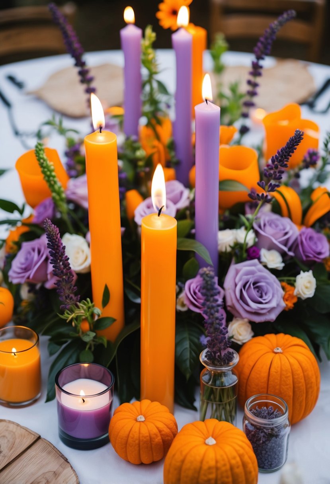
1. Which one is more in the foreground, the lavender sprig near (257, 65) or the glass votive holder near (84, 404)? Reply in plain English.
Depth-wise, of the lavender sprig near (257, 65) and the glass votive holder near (84, 404), the nearer is the glass votive holder.
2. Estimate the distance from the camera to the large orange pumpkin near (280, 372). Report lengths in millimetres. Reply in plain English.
From the lens, the large orange pumpkin near (280, 372) is about 1033 millimetres away.
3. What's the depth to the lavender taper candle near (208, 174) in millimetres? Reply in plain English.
The camera is separated from the lavender taper candle near (208, 174) by 1065 millimetres.
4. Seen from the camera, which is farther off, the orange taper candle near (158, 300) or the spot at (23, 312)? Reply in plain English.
Of the pair the orange taper candle near (158, 300) and the spot at (23, 312), the one farther out is the spot at (23, 312).
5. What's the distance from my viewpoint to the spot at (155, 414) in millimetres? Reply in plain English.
The spot at (155, 414) is at a depth of 997 millimetres.
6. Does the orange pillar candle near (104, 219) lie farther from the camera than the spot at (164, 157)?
No.
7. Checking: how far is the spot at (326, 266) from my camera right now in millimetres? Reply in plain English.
The distance between the lens and the spot at (326, 266) is 1187 millimetres.
